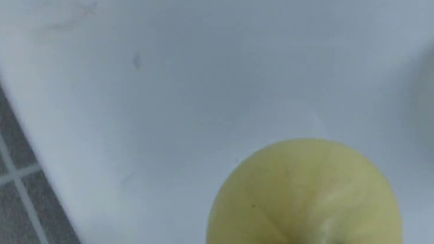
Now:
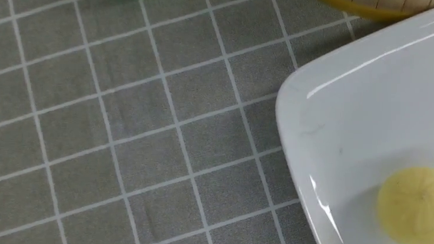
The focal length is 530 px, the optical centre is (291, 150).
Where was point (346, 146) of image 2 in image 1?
[149, 54]
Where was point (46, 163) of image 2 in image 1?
out of view
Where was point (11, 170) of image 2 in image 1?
out of view
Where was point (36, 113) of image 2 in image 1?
out of view
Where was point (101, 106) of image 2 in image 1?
out of view
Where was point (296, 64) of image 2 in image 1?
out of view
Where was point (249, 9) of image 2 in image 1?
out of view
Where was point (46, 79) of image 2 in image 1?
out of view
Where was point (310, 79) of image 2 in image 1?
out of view
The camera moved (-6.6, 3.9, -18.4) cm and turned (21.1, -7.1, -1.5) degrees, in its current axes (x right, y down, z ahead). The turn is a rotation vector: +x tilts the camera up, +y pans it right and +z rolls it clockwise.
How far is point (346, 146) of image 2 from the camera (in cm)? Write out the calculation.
Match in image 1: (149, 54)
Lens distortion: small
Without the rotation = (149, 54) rotated by (-21.1, 7.1, 1.5) degrees = (218, 249)
Disparity in x = 218 - 346 = -128 px
Pixels from centre = 218 - 291 = -73 px
Depth = (focal length × move right - pixels from centre × move ahead) / disparity = (530 × (-6.6) - (-73) × (-18.4)) / (-128) = (-3498 - 1343.2) / (-128) = -4841.2 / (-128) = 37.8 cm
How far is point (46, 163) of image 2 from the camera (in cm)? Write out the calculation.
Match in image 1: out of view, so can't triangulate
Depth by eye ≈ 38.9 cm
